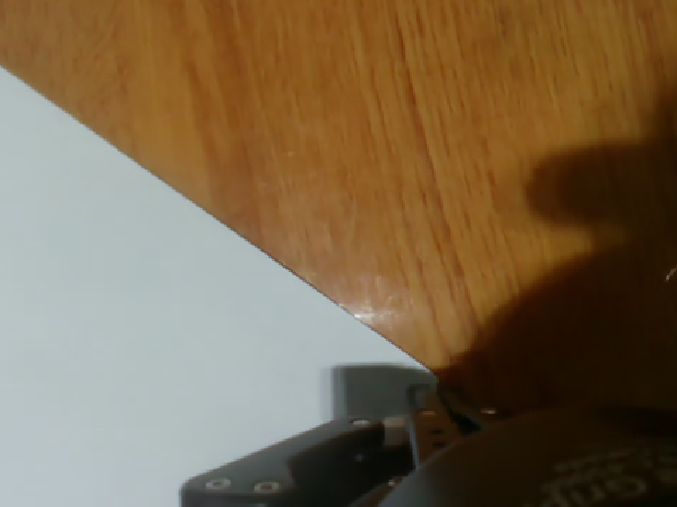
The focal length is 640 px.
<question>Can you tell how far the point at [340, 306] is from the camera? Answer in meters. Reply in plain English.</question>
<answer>Looks like 0.221 m.</answer>
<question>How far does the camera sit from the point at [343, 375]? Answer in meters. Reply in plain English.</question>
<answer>Around 0.220 m.</answer>
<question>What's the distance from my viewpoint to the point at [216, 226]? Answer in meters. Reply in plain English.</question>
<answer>About 0.226 m.</answer>
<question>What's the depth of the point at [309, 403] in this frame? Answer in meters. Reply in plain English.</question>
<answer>Around 0.222 m.</answer>
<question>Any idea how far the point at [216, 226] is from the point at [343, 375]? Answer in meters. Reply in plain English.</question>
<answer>Roughly 0.069 m in a straight line.</answer>
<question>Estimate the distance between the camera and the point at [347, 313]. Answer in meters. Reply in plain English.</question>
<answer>About 0.220 m.</answer>
